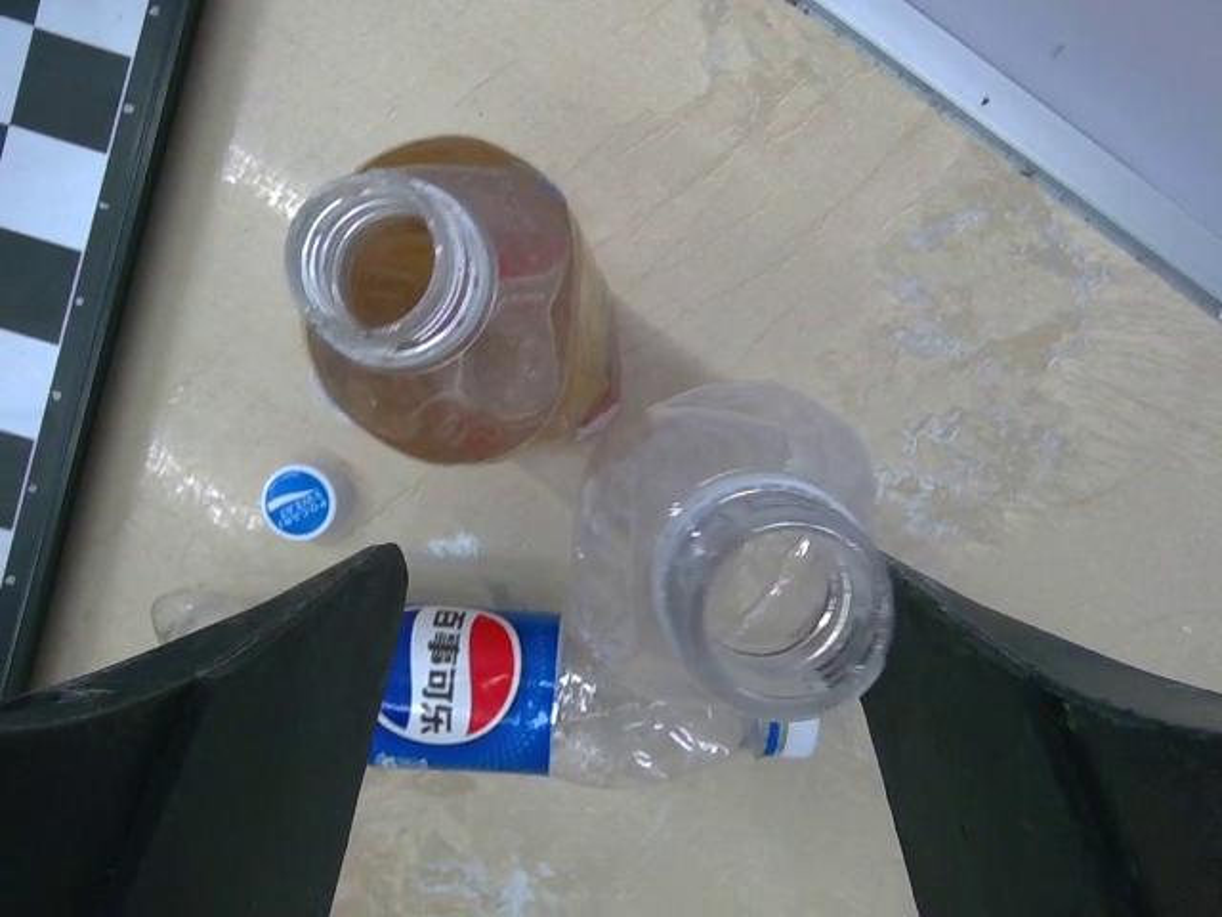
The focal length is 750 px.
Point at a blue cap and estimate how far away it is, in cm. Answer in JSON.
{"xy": [298, 501], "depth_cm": 28.1}
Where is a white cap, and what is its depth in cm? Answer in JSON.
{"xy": [799, 744], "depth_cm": 26.4}
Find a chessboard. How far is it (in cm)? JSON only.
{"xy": [90, 67], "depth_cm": 26.4}
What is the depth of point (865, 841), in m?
0.307
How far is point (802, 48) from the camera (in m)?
0.287
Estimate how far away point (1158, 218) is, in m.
0.295
